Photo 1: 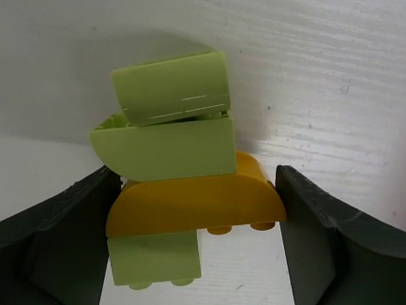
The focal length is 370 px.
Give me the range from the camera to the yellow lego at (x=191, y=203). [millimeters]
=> 125 millimetres
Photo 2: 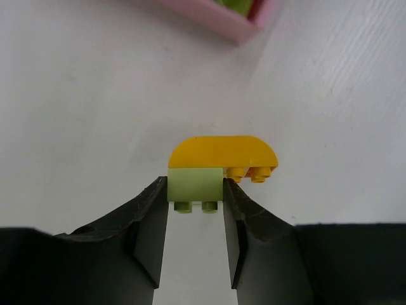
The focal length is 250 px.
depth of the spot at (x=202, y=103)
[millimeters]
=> 203 millimetres
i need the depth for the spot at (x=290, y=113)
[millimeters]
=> 204 millimetres
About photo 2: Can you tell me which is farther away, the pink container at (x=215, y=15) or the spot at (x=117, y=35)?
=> The spot at (x=117, y=35)
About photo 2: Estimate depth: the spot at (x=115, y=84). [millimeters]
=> 200 millimetres
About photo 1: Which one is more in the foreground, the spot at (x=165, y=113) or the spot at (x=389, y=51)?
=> The spot at (x=165, y=113)
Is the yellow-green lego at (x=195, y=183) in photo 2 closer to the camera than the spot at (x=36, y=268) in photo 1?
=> No
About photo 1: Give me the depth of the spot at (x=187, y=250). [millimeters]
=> 135 millimetres
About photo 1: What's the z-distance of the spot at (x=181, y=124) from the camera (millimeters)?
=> 115 millimetres
